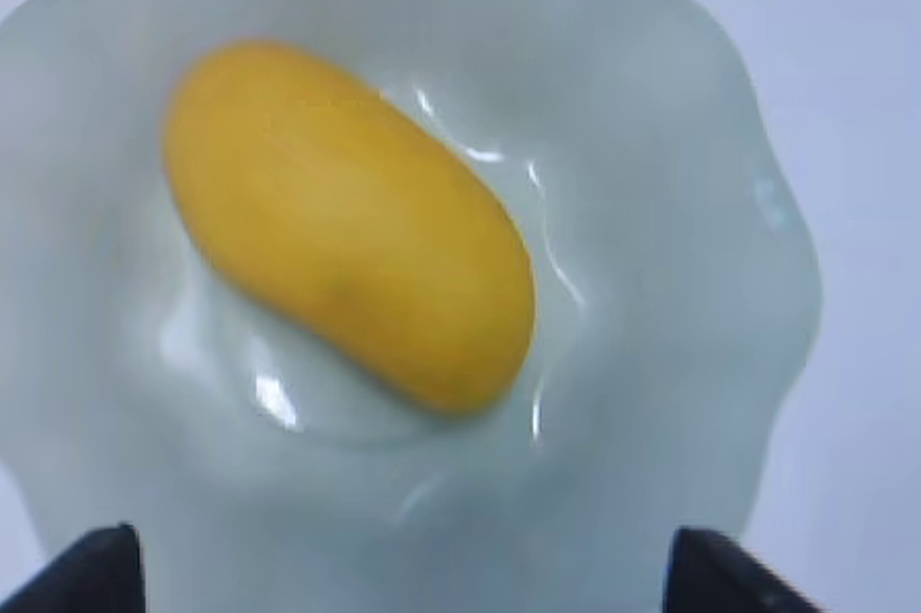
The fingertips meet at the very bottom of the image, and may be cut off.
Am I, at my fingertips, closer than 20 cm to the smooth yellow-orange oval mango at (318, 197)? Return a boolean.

True

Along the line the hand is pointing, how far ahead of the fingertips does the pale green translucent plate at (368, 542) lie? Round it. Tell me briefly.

13 cm more.

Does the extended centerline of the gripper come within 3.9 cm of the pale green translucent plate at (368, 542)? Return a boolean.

False

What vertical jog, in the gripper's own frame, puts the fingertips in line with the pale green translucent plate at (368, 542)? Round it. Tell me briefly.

Move the gripper 7 cm down.

